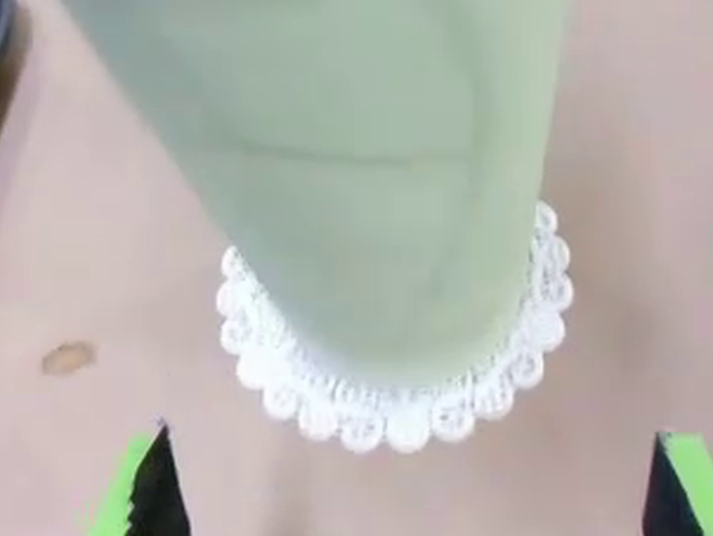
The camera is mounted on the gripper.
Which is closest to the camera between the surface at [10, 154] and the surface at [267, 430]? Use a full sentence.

From the camera's viewpoint, the closer of the surface at [10, 154] and the surface at [267, 430] is the surface at [267, 430].

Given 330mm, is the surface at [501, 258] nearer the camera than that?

yes

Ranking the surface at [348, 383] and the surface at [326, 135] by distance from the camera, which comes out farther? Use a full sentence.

Between the surface at [348, 383] and the surface at [326, 135], the one lying at greater depth is the surface at [348, 383].

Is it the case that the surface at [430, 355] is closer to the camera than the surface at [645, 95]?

yes

